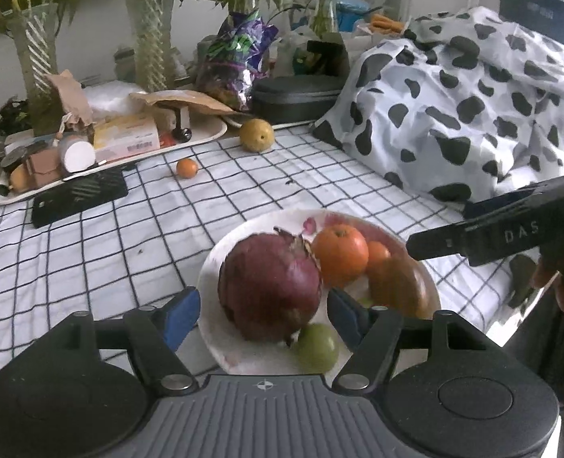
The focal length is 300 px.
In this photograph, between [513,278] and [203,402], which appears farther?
[513,278]

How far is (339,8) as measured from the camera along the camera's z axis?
3.066 ft

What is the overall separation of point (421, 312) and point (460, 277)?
12.5cm

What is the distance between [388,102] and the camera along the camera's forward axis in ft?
1.49

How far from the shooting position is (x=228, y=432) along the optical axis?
45mm

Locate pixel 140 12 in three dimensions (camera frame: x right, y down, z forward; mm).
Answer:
(-249, -394, 392)

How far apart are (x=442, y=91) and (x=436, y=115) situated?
0.09m

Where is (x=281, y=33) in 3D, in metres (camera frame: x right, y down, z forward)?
(0.009, -0.771, 1.001)

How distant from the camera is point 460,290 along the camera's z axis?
27.3 centimetres

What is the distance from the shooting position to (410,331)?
3.48 inches

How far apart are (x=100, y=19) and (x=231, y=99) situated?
2.301ft

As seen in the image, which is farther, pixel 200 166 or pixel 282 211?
pixel 200 166

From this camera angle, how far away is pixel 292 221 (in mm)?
302

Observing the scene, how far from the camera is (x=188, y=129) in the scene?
1.549 ft

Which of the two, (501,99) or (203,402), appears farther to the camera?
(501,99)

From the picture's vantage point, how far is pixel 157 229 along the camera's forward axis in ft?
1.02

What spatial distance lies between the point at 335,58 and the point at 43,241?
2.212 ft

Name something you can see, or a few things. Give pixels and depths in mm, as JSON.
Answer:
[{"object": "plate", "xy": [214, 343], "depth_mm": 187}, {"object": "dragon fruit", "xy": [271, 282], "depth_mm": 182}, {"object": "brown fruit", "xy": [400, 284], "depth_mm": 218}, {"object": "green fruit", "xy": [317, 346], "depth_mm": 193}]
